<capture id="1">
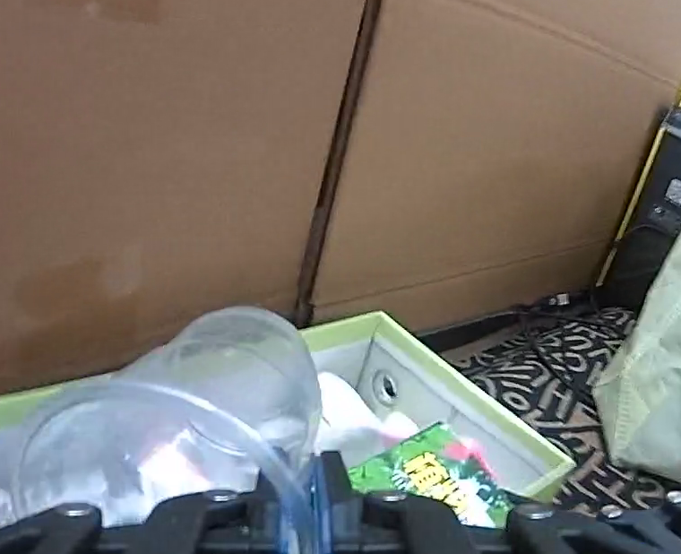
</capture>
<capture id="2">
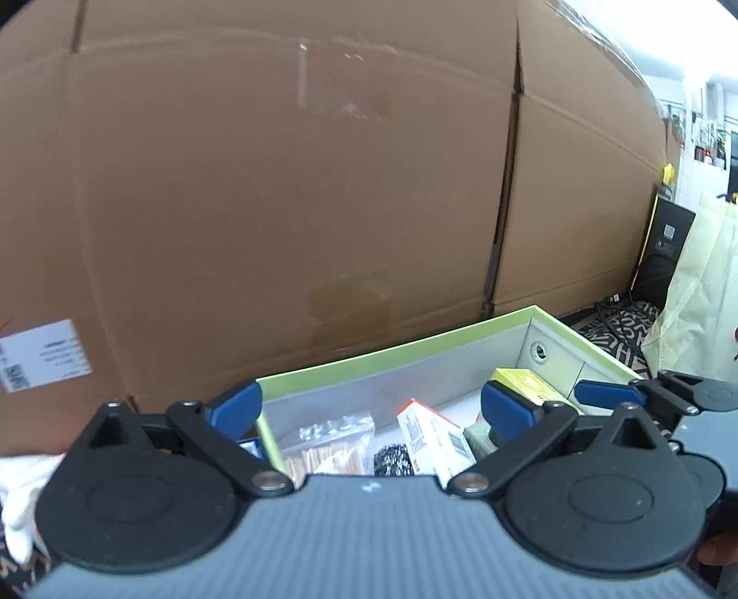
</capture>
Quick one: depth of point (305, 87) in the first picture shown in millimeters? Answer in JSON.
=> {"value_mm": 349}
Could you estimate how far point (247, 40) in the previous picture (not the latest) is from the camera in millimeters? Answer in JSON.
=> {"value_mm": 308}
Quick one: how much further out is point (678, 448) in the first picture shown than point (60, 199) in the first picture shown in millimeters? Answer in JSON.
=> {"value_mm": 181}
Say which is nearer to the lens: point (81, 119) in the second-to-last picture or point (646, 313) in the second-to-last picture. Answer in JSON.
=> {"value": "point (81, 119) in the second-to-last picture"}
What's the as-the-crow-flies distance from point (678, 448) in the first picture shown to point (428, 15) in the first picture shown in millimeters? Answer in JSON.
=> {"value_mm": 360}
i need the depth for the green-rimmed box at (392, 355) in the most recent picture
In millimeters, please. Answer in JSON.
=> {"value_mm": 255}
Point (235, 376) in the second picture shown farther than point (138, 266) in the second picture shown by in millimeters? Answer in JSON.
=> {"value_mm": 62}
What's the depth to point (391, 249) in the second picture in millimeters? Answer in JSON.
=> {"value_mm": 255}
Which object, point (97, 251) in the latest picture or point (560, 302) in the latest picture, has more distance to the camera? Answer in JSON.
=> {"value": "point (560, 302) in the latest picture"}
